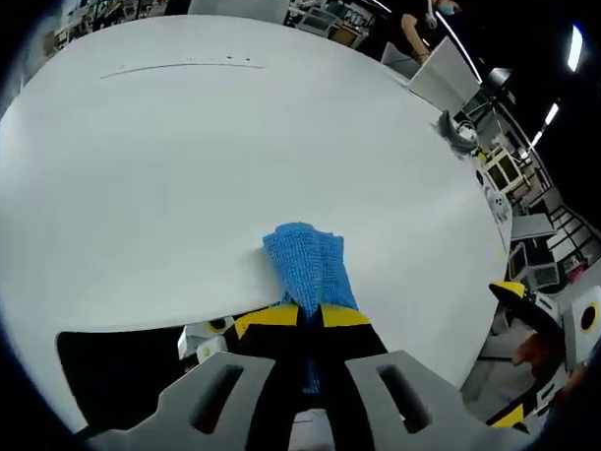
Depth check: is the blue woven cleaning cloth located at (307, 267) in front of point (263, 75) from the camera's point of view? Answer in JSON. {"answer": true}
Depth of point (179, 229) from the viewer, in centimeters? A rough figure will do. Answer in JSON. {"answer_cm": 13}
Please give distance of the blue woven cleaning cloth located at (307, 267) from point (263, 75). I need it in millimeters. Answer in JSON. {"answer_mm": 314}
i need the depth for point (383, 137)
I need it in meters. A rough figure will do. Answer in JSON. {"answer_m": 0.31}
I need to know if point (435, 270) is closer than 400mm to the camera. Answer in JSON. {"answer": true}
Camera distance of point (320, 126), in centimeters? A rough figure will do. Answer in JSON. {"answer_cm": 25}
